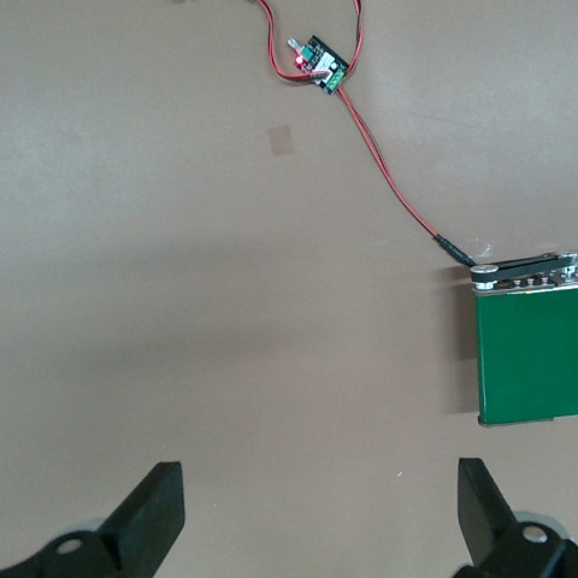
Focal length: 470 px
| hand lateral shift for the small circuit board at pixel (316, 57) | left by 0.03 metres |
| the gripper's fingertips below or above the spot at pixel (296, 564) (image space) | above |
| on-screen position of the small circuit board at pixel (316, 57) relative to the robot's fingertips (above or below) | above |
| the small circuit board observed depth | 0.48 metres |
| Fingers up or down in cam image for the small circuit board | up |
